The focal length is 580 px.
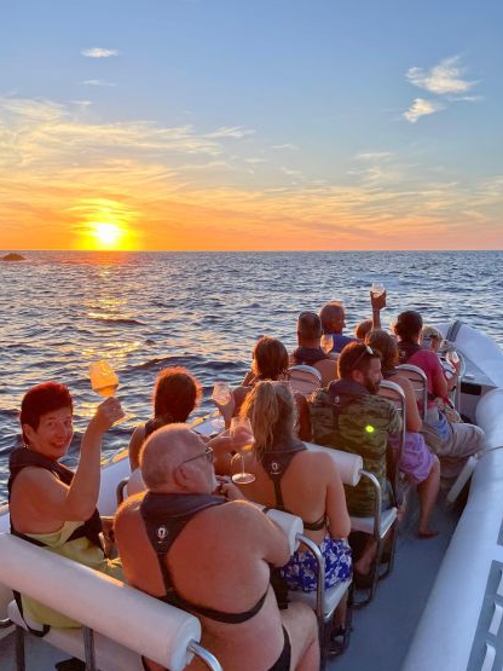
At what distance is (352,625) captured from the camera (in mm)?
3231

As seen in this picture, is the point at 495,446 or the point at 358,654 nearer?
the point at 358,654

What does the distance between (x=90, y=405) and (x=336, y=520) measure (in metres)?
8.54

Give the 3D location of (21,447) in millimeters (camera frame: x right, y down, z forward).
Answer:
(-862, 421, 2148)

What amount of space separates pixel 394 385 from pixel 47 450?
208 centimetres

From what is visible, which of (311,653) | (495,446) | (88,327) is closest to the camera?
(311,653)

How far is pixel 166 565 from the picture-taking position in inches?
66.5

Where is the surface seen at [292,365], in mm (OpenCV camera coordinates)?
(303, 227, 4328)

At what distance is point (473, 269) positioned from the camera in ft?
249

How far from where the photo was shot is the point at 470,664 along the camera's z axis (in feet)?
7.69

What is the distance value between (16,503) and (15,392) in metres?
10.2

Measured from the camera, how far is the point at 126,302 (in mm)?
33541

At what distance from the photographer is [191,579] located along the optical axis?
66.1 inches

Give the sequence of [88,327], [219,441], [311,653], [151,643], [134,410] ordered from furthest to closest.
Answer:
[88,327] > [134,410] > [219,441] > [311,653] > [151,643]

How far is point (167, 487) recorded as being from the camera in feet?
5.56

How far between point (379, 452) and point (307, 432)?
0.42m

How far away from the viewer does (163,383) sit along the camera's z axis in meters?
2.83

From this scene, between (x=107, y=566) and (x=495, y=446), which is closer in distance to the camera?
(x=107, y=566)

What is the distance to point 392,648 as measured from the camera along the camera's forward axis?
10.1ft

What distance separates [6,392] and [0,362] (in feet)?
11.2

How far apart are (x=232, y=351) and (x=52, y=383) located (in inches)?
560

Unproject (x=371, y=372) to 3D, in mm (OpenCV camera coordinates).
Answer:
(648, 203, 3119)

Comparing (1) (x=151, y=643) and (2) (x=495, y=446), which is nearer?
(1) (x=151, y=643)
